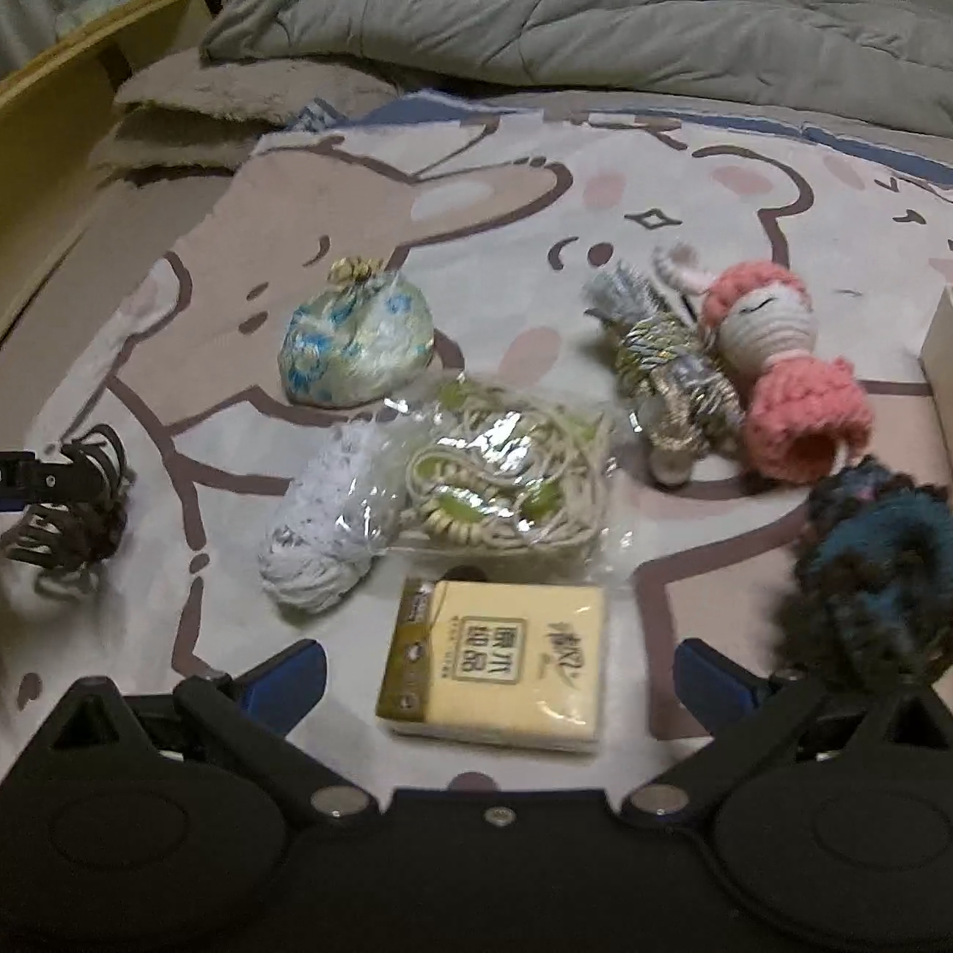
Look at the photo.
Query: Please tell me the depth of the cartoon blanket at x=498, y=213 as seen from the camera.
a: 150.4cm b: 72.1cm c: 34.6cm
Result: c
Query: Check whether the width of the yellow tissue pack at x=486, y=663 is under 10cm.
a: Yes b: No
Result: a
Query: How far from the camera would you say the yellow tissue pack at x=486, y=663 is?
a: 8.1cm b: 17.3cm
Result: b
